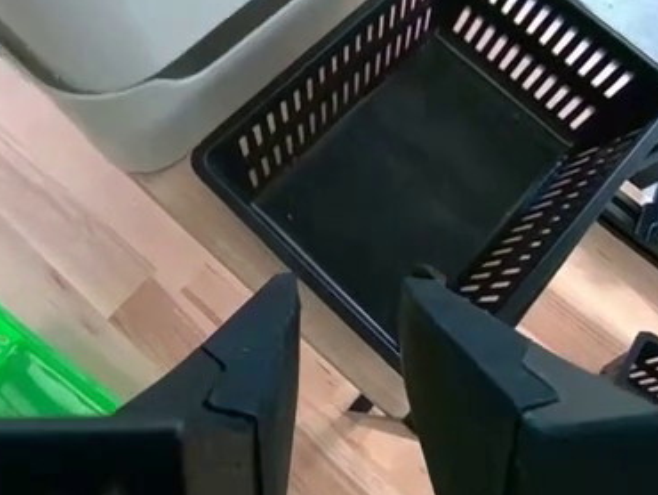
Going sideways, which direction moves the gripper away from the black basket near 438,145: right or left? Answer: Left.
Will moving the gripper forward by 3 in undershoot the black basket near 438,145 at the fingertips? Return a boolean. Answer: True
